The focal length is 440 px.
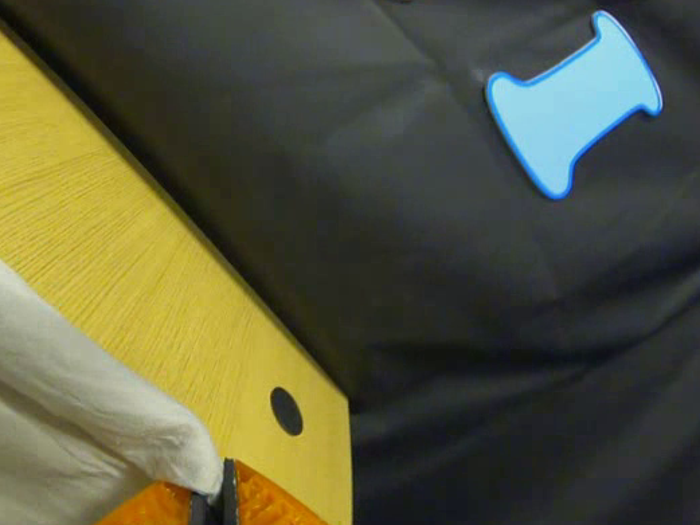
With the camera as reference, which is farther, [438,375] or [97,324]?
[438,375]

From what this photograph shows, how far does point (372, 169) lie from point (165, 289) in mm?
249

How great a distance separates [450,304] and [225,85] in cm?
38.3

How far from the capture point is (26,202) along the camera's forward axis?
23.7 centimetres

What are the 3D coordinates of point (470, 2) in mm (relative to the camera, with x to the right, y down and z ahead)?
(158, -309, 374)

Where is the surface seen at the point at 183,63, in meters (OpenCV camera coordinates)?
(-0.154, -0.238, 0.379)

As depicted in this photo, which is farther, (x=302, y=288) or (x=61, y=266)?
(x=302, y=288)

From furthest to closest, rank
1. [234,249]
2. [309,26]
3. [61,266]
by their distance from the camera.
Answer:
[234,249], [309,26], [61,266]

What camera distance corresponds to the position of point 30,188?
0.813ft

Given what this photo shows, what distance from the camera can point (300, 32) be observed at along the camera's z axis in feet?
1.236

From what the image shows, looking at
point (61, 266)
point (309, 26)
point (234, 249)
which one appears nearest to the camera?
point (61, 266)

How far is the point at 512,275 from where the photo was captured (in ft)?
1.696

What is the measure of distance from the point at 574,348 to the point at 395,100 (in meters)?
0.514

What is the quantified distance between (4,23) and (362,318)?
634 mm

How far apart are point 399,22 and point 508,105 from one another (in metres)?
0.147

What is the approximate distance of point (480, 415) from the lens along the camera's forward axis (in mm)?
668

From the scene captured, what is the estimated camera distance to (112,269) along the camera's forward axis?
0.963 feet

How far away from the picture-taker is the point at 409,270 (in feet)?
1.645

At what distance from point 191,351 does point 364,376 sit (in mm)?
324

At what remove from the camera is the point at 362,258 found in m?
0.493

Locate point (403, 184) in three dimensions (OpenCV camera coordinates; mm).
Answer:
(60, -92, 452)

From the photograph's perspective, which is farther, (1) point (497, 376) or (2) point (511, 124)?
(1) point (497, 376)

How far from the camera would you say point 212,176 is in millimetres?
445
